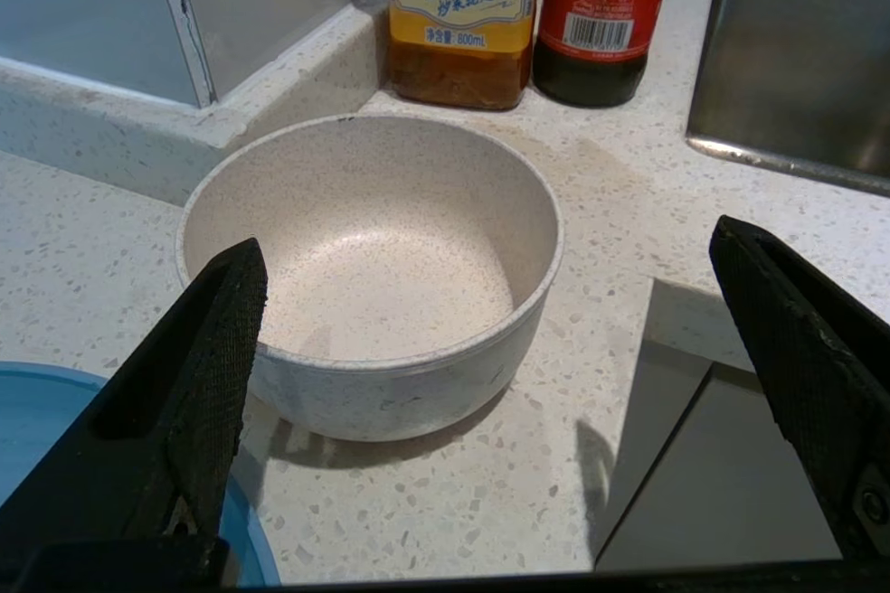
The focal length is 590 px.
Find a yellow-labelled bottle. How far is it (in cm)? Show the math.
Position in the image: (459, 28)
Opposite edges: (387, 26), (531, 28)
Span in pixels = sqrt((531 - 387)**2 + (28 - 26)**2) = 144 px
True span ~ 7.6 cm
Distance = focal length * true span / span in pixels = 590 * 7.6 / 144 = 31.1 cm
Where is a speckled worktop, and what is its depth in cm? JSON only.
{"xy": [8, 252], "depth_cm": 25.7}
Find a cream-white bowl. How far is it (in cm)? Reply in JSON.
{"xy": [378, 245], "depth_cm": 25.6}
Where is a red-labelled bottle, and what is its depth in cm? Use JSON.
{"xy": [601, 28], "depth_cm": 30.1}
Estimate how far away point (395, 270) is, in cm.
24.7
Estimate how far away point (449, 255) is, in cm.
25.3
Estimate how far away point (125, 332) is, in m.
0.227
